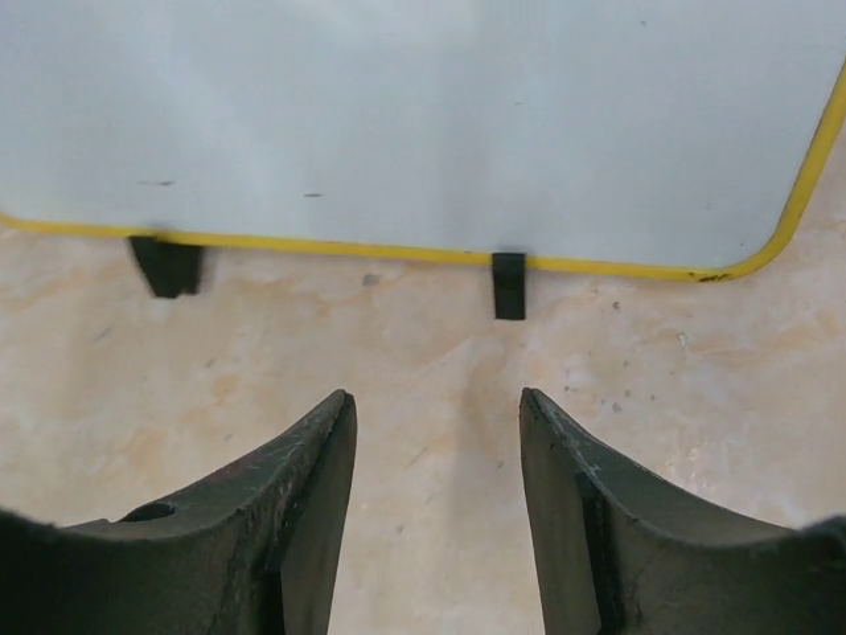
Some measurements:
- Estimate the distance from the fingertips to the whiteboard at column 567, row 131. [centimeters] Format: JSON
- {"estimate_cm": 9.8}
